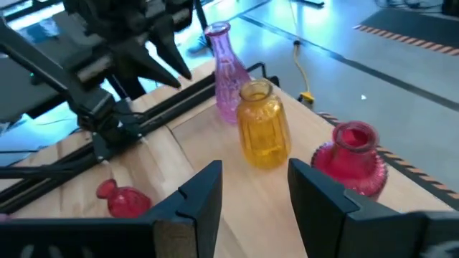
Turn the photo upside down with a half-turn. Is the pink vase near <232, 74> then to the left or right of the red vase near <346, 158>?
Right
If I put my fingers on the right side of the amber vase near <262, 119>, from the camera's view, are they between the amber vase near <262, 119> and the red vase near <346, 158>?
Yes
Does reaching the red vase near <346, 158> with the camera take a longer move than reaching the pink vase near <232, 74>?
No
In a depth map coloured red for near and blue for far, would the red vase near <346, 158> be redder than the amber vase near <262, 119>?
Yes
